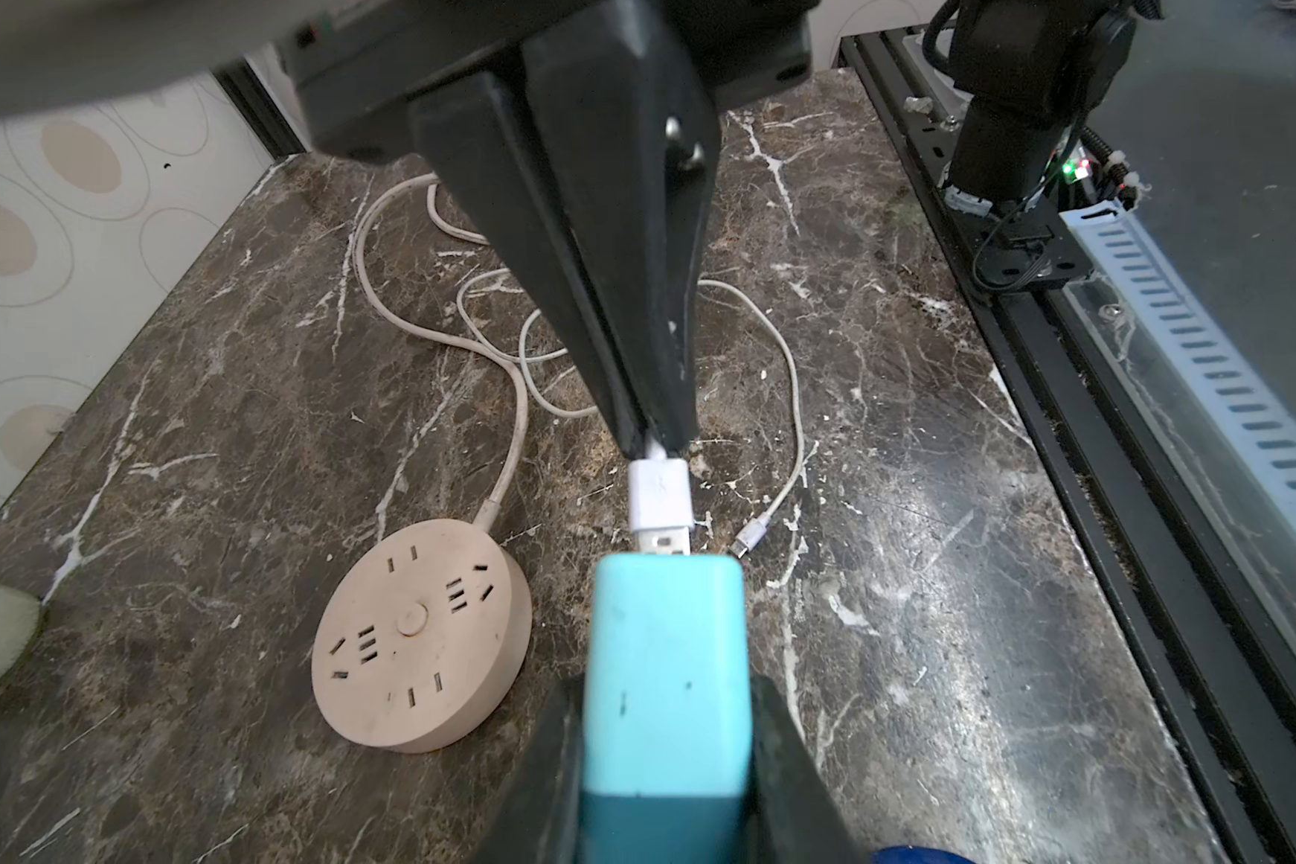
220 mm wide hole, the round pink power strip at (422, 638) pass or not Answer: Yep.
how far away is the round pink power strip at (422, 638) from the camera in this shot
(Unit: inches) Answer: That's 9.5 in.
